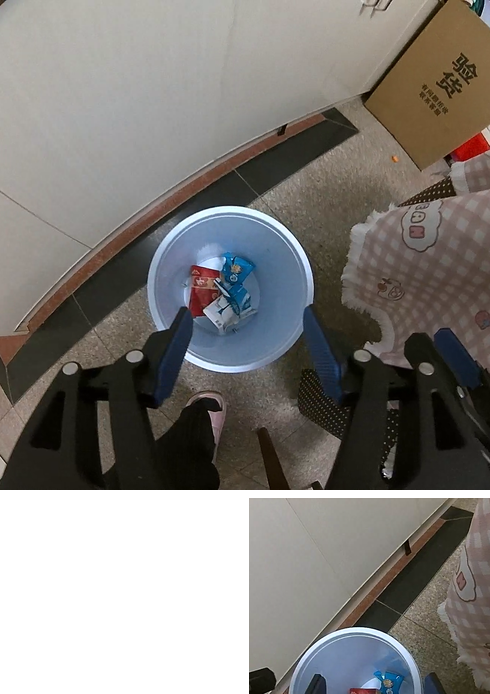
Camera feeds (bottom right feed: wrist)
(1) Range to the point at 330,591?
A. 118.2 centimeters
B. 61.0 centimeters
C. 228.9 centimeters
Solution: B. 61.0 centimeters
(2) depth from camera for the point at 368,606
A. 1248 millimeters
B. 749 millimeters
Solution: B. 749 millimeters
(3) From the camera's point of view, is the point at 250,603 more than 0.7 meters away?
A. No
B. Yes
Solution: A. No
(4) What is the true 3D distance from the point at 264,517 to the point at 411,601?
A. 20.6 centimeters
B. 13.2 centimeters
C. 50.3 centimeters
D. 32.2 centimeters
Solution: C. 50.3 centimeters
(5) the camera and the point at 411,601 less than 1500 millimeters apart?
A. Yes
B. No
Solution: A. Yes
